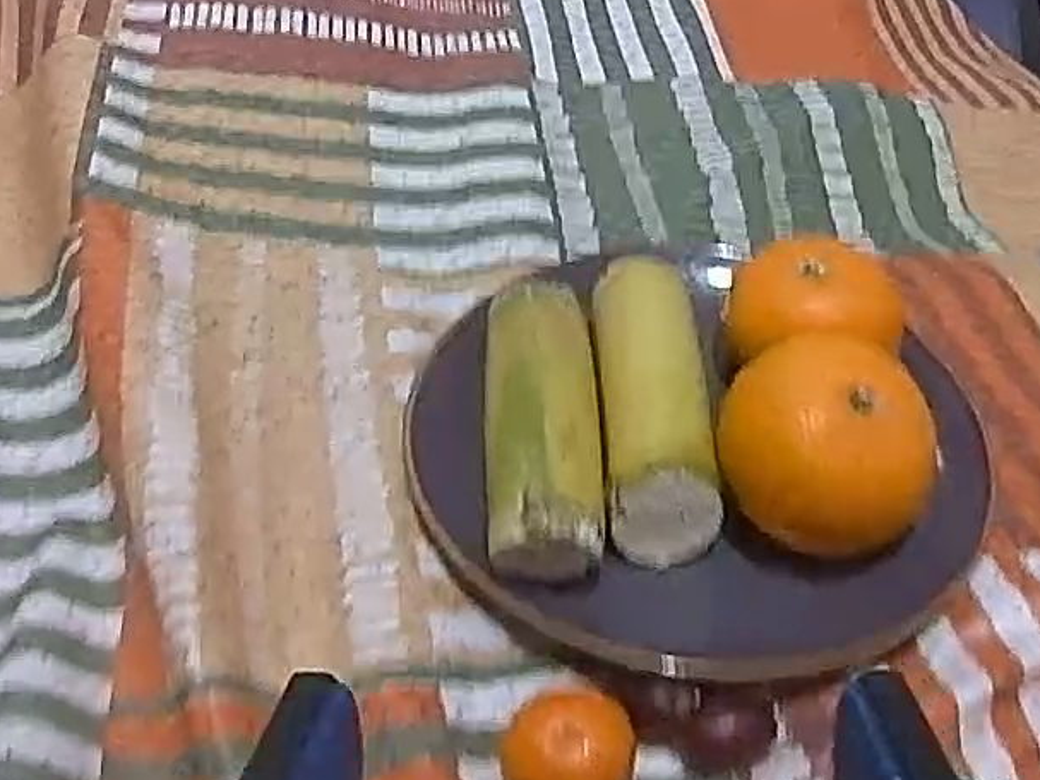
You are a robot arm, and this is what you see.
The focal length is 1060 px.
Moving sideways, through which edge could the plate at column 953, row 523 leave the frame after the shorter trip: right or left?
Right
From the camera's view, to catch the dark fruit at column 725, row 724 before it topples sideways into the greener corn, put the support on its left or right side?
Left
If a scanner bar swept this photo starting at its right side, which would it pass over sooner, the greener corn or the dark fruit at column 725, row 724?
The dark fruit
